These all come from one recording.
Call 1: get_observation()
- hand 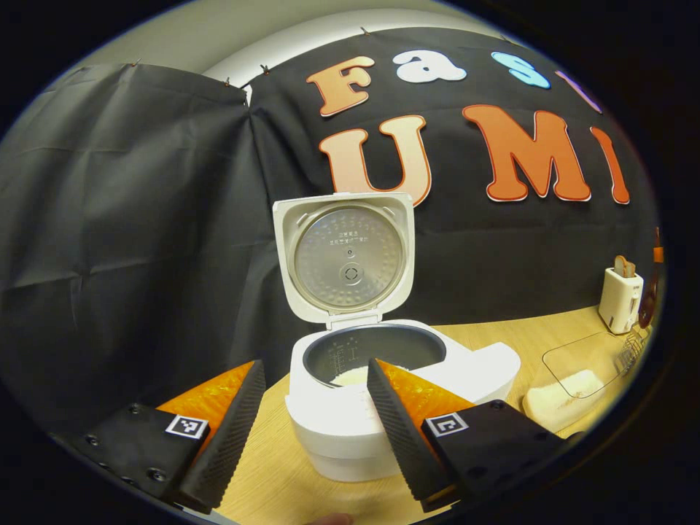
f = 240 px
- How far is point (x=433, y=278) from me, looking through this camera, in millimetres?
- 602 mm.
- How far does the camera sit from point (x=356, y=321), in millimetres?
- 419 mm.
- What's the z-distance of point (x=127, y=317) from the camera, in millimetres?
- 357 mm.
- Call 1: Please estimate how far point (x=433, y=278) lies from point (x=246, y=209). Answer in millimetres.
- 633 mm.
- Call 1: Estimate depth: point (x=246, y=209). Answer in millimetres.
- 708 mm.
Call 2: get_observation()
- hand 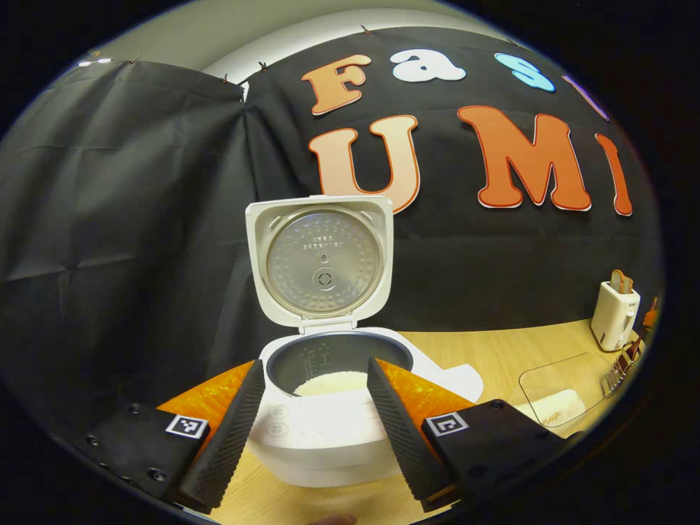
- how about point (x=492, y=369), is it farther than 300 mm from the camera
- Yes.
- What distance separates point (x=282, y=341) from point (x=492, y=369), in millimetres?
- 446 mm.
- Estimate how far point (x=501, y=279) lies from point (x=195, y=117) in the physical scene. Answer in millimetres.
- 1143 mm.
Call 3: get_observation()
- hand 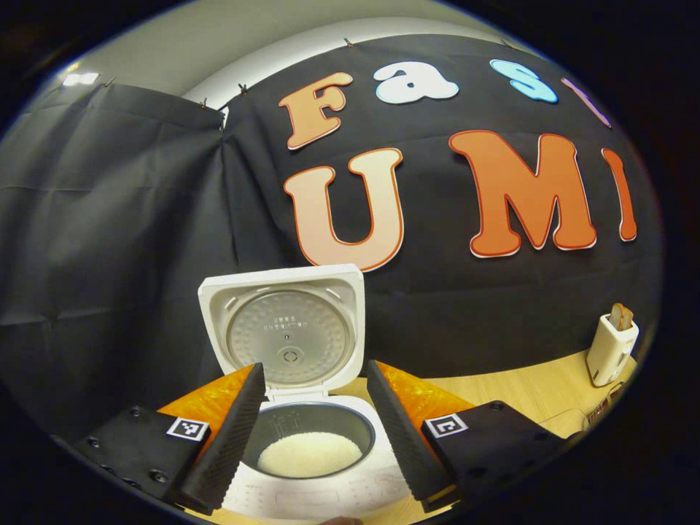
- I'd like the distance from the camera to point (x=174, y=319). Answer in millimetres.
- 508 mm.
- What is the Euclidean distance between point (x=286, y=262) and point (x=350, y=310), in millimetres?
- 412 mm.
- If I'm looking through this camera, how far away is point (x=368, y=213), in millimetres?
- 502 mm.
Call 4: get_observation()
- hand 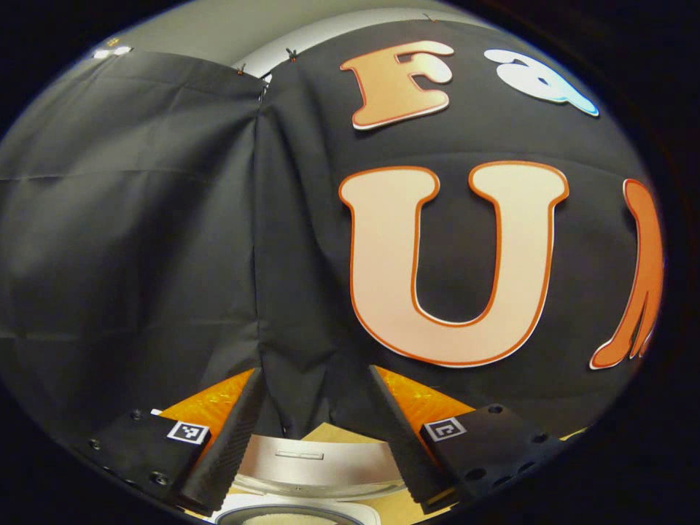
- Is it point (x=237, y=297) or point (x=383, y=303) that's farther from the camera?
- Point (x=237, y=297).
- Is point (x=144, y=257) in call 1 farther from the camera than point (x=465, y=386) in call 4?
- Yes.
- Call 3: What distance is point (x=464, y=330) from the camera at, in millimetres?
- 473 mm.
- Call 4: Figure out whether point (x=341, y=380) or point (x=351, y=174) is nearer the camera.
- Point (x=351, y=174).
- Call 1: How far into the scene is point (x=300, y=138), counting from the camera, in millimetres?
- 708 mm.
